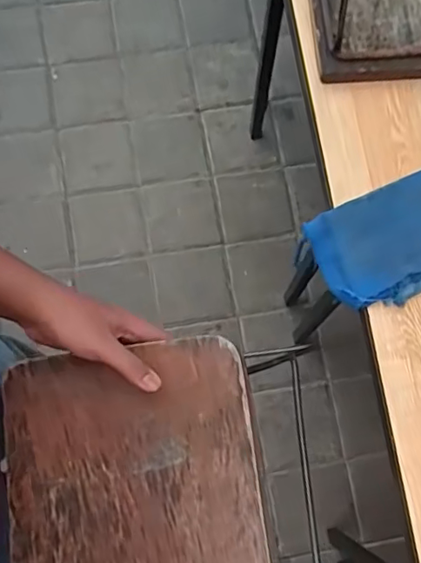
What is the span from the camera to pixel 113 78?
176.2 centimetres

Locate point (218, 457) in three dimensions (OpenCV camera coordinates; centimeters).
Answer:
(0.7, 15.4, 47.2)

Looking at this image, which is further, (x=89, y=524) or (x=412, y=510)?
(x=412, y=510)

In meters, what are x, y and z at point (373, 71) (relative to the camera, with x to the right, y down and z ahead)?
(0.243, -0.310, 0.837)

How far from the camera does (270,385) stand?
1.482 m

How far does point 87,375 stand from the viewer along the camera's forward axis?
1.679ft

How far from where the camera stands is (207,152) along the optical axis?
5.524ft

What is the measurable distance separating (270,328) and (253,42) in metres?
0.916

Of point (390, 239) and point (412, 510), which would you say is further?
point (390, 239)

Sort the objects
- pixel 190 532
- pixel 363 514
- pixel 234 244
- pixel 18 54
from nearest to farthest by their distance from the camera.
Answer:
pixel 190 532 < pixel 363 514 < pixel 234 244 < pixel 18 54

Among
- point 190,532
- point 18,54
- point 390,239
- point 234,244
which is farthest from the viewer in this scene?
point 18,54

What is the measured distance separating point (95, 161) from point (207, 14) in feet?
2.016

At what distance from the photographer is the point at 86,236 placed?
5.573ft

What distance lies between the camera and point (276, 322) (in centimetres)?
153.8

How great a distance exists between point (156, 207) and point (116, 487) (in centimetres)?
125.6

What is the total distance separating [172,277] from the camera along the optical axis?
5.258 ft

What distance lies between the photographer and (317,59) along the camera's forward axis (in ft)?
2.802

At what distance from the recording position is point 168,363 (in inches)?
19.43

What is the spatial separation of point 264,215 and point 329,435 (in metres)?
0.648

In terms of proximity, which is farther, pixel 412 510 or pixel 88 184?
pixel 88 184

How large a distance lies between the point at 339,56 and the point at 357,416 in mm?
943

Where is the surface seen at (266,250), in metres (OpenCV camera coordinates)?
(0.162, -0.087, 1.593)

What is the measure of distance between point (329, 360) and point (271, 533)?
479mm
